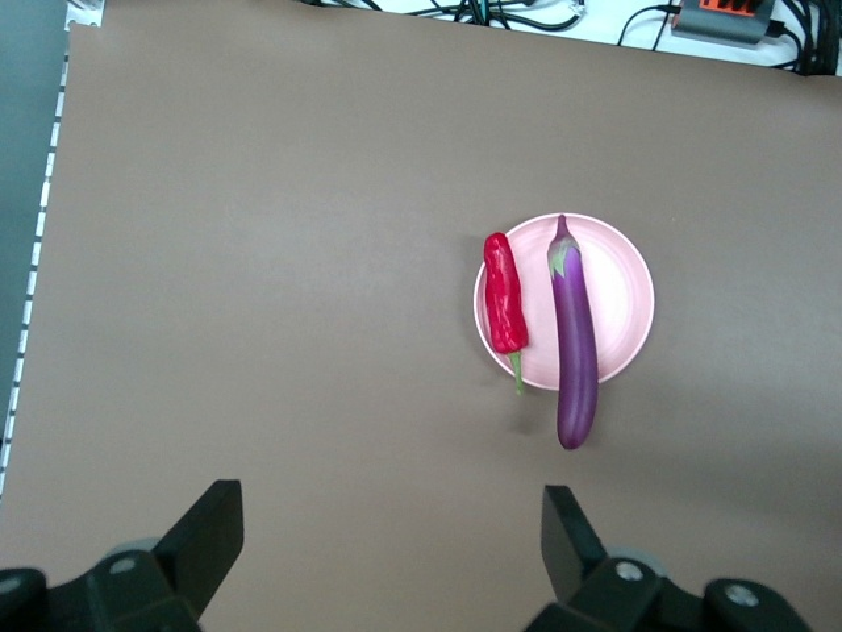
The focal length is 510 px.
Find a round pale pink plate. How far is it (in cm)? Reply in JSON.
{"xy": [619, 279], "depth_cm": 57.9}
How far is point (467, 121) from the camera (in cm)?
61.1
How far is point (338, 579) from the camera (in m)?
0.634
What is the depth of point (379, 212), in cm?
62.4
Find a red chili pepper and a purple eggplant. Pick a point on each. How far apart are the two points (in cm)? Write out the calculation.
Red chili pepper: pixel (509, 336), depth ≈ 55.9 cm
Purple eggplant: pixel (576, 342), depth ≈ 54.1 cm
Offset across the image ≈ 6.9 cm
Depth offset = 55.9 - 54.1 = 1.8 cm
Distance = √(offset across the image² + depth offset²) = √(6.9² + 1.8²) = 7.1 cm
